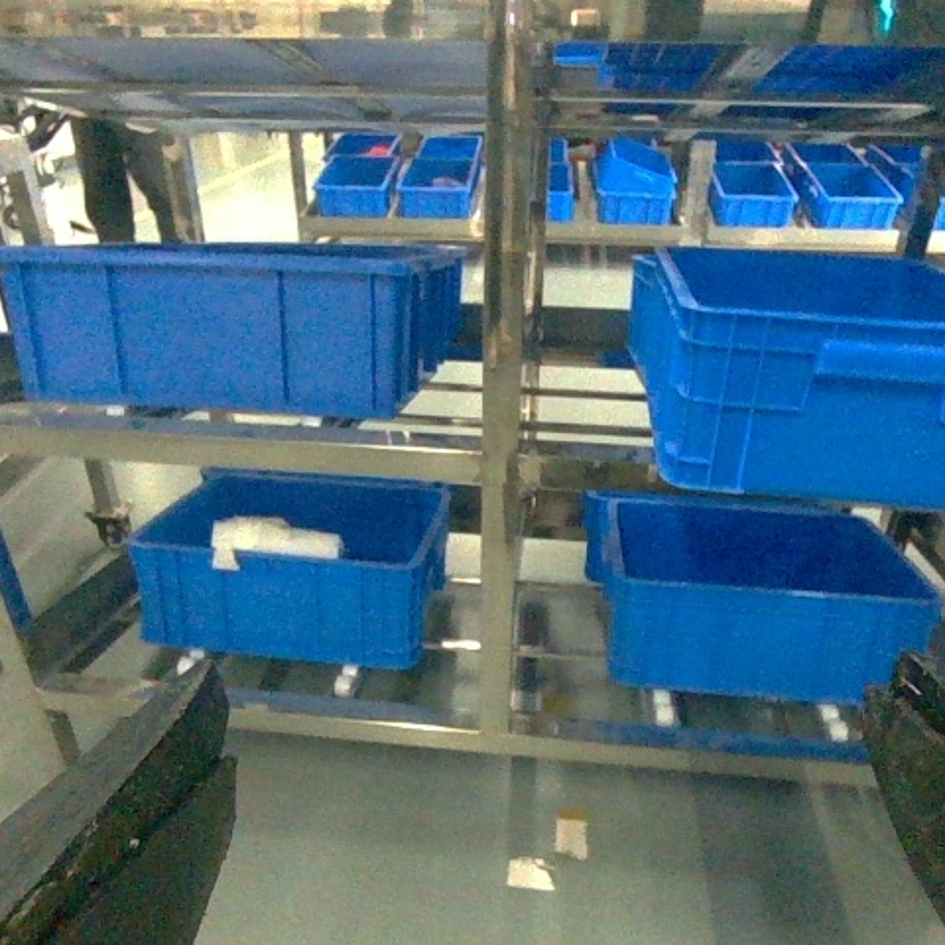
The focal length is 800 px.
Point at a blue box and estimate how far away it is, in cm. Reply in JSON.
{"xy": [796, 615], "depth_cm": 104.7}
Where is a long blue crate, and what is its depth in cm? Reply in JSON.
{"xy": [814, 375], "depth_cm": 64.4}
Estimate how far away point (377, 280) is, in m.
0.829
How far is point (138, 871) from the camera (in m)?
0.081
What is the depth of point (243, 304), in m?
0.850
